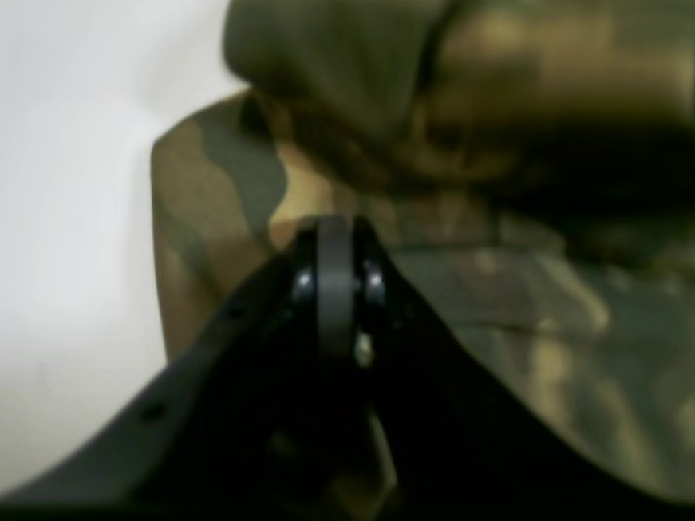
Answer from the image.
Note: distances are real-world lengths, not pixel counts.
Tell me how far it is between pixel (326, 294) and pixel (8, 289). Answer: 0.098 metres
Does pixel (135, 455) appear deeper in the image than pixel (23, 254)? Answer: no
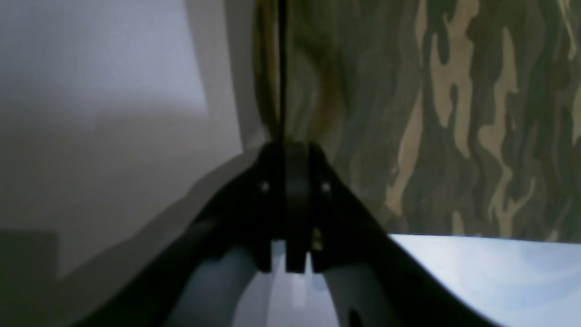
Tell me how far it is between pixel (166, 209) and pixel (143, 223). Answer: 0.009 metres
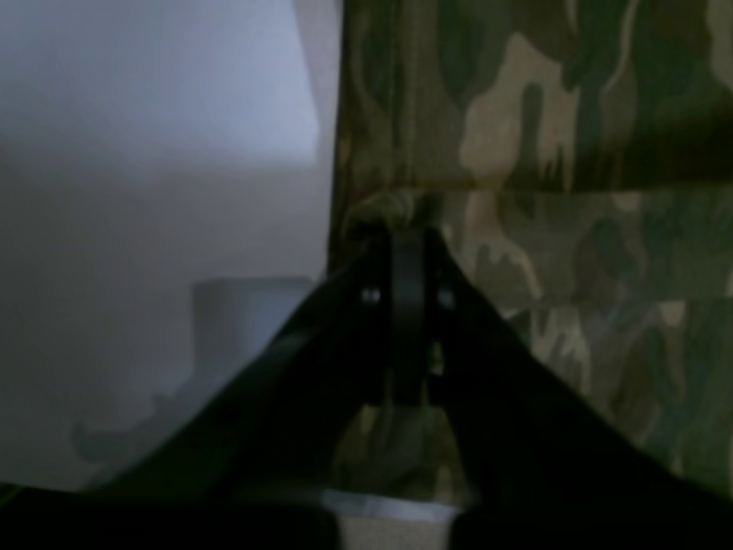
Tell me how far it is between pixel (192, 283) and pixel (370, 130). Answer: 0.085 metres
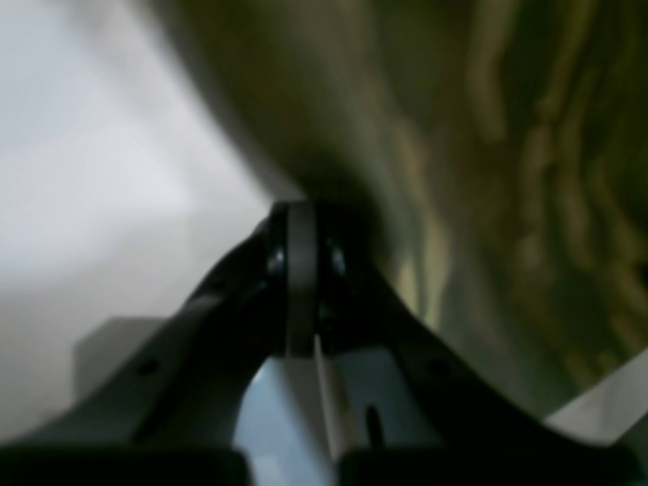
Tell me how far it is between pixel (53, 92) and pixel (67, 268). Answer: 0.047 metres
